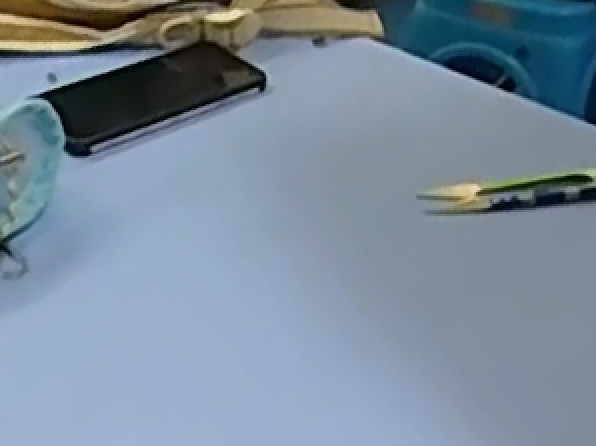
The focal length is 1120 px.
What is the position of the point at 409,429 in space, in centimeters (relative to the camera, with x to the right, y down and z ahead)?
(5.5, 10.3, 56.4)

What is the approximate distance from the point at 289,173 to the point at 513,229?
15.0cm

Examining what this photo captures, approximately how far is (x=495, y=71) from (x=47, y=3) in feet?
3.464

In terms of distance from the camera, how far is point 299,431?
0.566 metres

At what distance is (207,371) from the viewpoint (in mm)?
591

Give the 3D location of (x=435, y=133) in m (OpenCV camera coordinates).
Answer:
(0.092, -0.061, 0.762)

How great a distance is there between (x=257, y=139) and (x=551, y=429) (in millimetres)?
291

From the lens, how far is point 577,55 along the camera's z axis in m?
1.617

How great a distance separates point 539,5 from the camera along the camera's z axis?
1610mm

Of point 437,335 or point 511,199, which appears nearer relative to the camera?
point 437,335

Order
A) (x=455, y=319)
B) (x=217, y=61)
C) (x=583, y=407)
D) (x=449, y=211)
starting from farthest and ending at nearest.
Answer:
(x=217, y=61), (x=449, y=211), (x=455, y=319), (x=583, y=407)

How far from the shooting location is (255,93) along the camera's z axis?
0.799 m

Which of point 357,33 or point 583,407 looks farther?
point 357,33

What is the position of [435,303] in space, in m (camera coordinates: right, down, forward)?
(0.077, 0.045, 0.632)

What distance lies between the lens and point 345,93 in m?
0.803

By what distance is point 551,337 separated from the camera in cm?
60.2

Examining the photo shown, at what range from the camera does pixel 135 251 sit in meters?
0.647

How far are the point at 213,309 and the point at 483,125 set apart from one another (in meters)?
0.249

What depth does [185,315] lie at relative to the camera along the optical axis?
0.620 meters

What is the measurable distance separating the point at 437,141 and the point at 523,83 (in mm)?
1019

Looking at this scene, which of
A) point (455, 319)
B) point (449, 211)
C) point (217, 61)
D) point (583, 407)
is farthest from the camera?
point (217, 61)

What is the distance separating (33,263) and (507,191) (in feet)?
0.953
